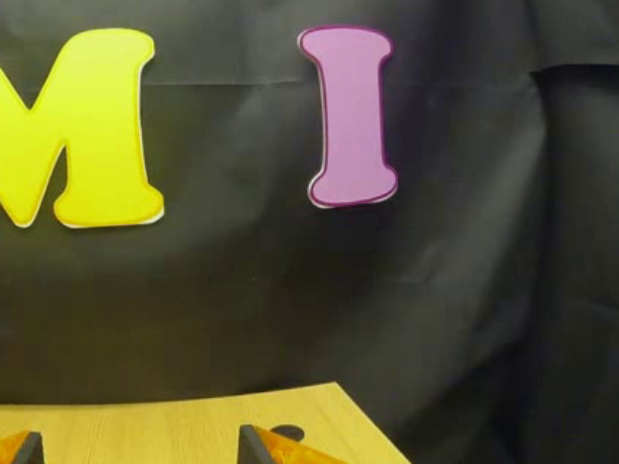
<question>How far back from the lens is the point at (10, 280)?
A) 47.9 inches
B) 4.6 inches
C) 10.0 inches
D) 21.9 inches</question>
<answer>D) 21.9 inches</answer>
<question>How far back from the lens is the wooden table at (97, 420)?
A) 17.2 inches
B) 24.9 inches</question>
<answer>B) 24.9 inches</answer>
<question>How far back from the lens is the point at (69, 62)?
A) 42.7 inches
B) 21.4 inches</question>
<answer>B) 21.4 inches</answer>
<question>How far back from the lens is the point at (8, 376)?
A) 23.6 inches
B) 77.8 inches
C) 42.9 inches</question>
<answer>A) 23.6 inches</answer>
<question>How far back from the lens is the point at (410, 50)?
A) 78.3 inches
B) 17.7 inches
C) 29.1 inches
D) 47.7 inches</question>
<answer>C) 29.1 inches</answer>
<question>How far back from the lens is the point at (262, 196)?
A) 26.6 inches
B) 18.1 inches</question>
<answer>A) 26.6 inches</answer>
